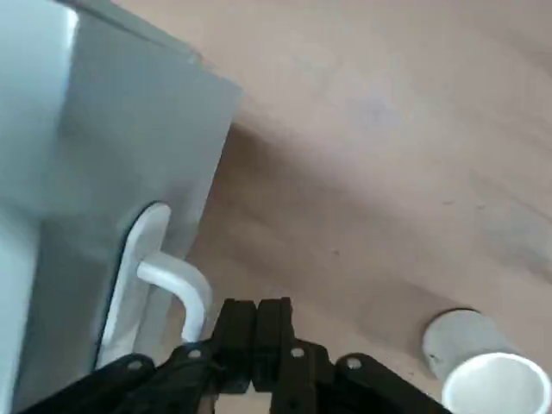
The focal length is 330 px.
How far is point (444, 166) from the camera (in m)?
0.352
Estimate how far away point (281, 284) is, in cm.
40.7
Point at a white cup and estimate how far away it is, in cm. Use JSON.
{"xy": [486, 375], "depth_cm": 37.3}
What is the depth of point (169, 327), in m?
0.441
